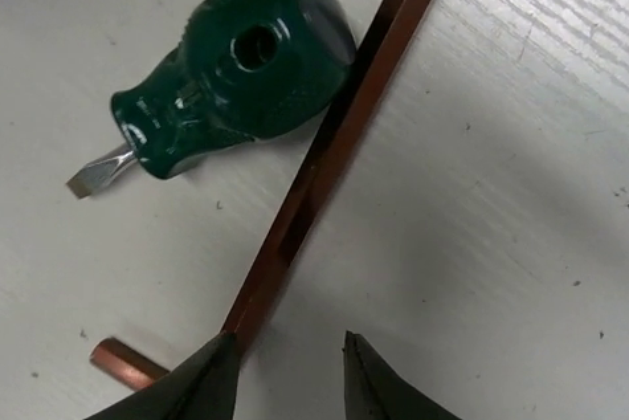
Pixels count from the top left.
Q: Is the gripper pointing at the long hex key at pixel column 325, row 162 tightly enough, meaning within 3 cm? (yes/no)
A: No.
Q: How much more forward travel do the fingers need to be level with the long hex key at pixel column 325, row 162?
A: The long hex key at pixel column 325, row 162 is 0.032 m ahead.
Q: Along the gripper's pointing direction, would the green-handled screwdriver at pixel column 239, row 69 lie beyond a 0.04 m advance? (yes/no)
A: No.
